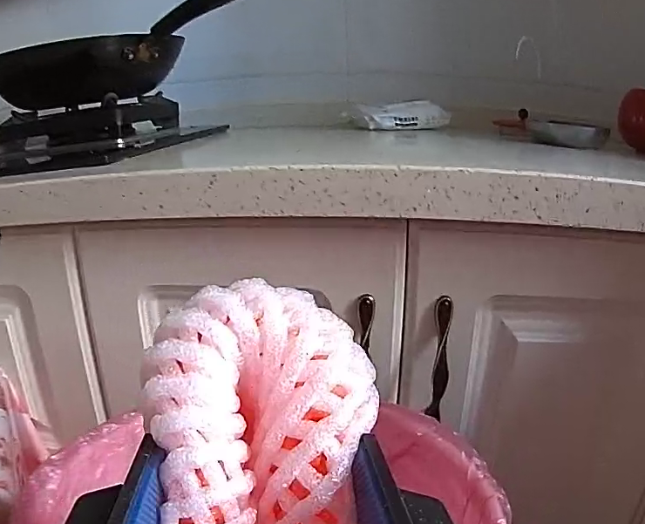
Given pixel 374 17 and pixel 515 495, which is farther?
pixel 374 17

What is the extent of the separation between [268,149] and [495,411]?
32.8 centimetres

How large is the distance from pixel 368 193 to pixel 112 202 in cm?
20.2

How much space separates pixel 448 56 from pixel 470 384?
655 millimetres

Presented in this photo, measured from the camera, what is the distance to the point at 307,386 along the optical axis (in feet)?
0.37

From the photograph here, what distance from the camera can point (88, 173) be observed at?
421 millimetres

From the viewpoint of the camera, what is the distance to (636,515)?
48.2 centimetres

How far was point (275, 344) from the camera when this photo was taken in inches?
4.54

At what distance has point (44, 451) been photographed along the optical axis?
513mm

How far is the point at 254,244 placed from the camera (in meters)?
0.43

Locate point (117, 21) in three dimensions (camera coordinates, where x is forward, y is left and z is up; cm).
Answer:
(92.7, 38.4, 48.3)

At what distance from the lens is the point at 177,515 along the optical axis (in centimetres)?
9.8

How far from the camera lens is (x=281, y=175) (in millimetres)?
390

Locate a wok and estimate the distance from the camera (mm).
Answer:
(88, 70), 611 mm

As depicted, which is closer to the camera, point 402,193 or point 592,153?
point 402,193

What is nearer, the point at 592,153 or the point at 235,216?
the point at 235,216

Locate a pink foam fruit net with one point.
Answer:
(262,485)

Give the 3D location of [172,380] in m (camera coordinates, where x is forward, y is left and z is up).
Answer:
(0.109, 0.032, -0.025)

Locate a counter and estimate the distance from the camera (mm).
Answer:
(341, 171), 385 mm

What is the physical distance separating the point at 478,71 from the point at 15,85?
752 mm
